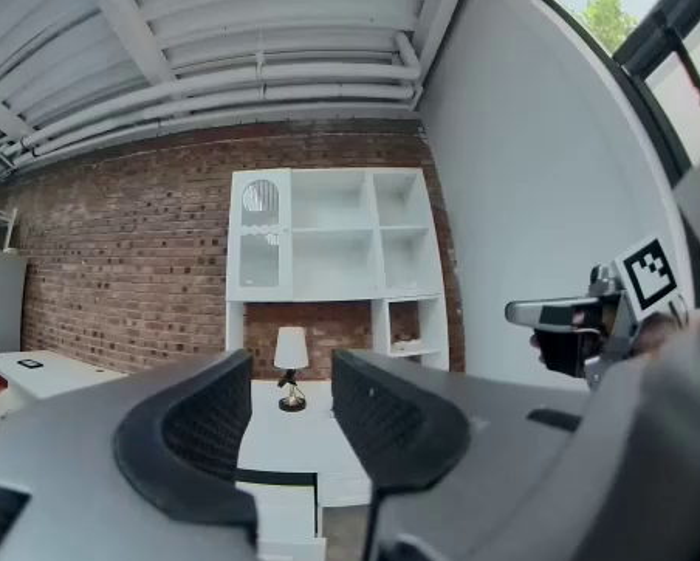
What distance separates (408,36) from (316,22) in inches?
27.00

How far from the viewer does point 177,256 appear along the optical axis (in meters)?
1.198

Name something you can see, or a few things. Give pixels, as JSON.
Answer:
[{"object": "open drawer", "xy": [288, 492]}]

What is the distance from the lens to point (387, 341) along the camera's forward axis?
108.1cm

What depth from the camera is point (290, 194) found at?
1.029 m

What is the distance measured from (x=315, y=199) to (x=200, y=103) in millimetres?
1016

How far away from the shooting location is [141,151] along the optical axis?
1173mm

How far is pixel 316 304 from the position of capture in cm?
133.4

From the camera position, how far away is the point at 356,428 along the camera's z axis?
99 millimetres

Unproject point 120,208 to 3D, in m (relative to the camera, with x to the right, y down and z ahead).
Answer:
(-1.642, -0.461, 1.119)

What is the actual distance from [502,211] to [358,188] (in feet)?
2.576

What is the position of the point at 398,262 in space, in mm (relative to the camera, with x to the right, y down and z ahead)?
(276, -96, 1352)

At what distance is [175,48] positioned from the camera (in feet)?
2.664

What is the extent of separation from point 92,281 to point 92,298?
0.415 feet

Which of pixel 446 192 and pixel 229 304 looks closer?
pixel 229 304

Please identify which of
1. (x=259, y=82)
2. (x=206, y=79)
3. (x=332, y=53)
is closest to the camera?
(x=206, y=79)

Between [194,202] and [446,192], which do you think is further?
[446,192]

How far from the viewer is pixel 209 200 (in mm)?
1260
